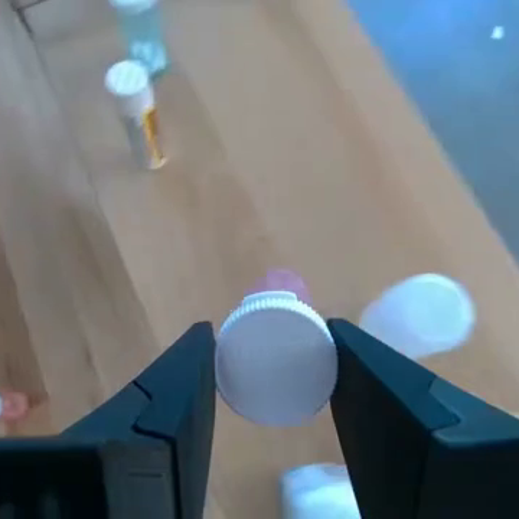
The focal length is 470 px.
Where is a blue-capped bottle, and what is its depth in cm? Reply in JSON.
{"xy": [139, 23], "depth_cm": 24.9}
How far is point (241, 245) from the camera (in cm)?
26.3
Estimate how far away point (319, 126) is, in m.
0.287
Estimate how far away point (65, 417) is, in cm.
37.7
